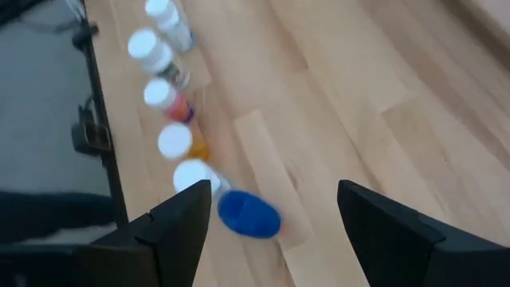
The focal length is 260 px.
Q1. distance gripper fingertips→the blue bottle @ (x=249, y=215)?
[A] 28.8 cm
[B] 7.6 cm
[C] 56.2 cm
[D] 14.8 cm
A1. D

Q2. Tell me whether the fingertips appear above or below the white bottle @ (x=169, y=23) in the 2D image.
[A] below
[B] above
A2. A

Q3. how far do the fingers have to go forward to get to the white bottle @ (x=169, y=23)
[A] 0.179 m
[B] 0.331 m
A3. B

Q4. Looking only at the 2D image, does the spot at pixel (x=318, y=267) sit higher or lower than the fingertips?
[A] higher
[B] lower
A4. B

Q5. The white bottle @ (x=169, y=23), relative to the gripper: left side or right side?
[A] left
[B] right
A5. A

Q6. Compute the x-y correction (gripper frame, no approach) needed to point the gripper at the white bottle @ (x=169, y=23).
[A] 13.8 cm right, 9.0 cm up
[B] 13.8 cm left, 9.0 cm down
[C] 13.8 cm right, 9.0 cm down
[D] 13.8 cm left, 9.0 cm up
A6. D

